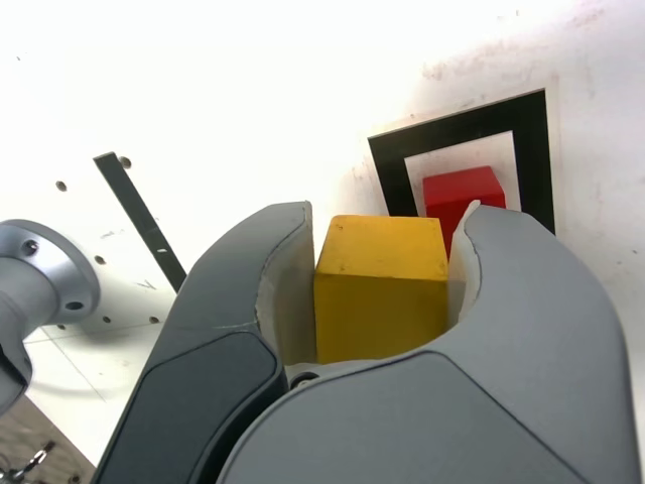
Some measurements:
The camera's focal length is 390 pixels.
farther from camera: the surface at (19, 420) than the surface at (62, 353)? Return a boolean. true
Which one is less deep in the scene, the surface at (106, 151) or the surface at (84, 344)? surface at (106, 151)
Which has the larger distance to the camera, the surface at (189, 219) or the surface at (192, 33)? surface at (189, 219)
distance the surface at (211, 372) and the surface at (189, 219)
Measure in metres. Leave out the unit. 0.239
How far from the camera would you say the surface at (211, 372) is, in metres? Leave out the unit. 0.068
